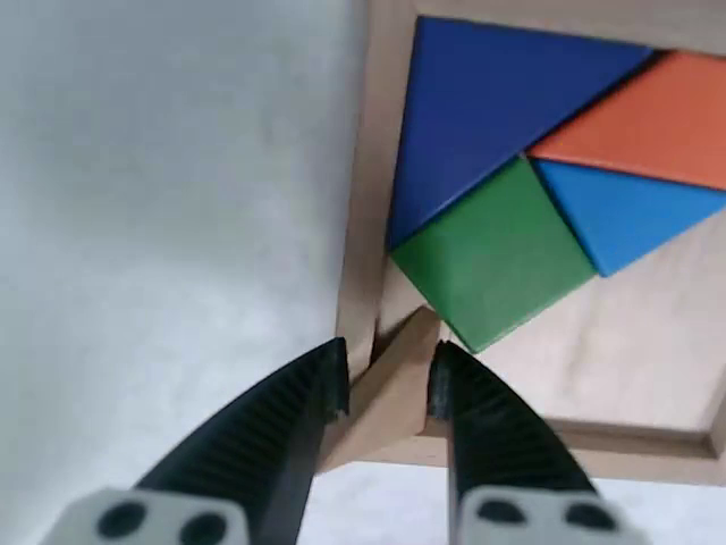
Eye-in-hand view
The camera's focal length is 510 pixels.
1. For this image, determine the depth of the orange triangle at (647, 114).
0.106 metres
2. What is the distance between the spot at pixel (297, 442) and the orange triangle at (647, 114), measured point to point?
0.096 metres
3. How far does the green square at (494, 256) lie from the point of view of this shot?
0.114 metres
